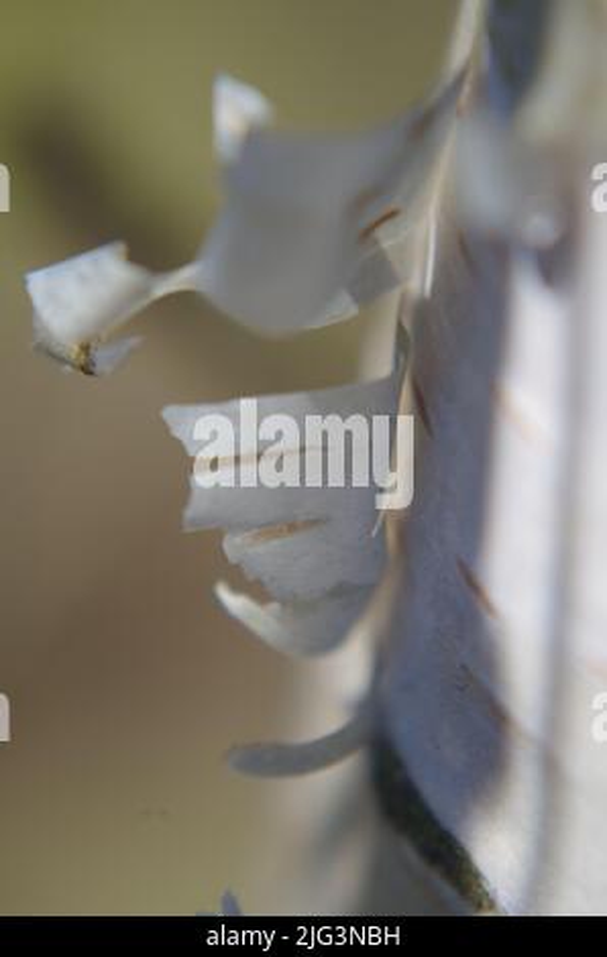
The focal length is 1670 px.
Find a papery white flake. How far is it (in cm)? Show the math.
Location: (271, 229)
Edge pixels: (35, 330), (447, 135)
Size in the image = √((447 - 35)² + (330 - 135)²) = 456 px
Real size ≈ 4.0 cm
Distance = focal length × real size / size in the image = 1670 × 4.0 / 456 = 14.6 cm
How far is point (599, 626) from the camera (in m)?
0.155
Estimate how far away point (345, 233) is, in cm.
14.7
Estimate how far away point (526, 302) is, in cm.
14.6
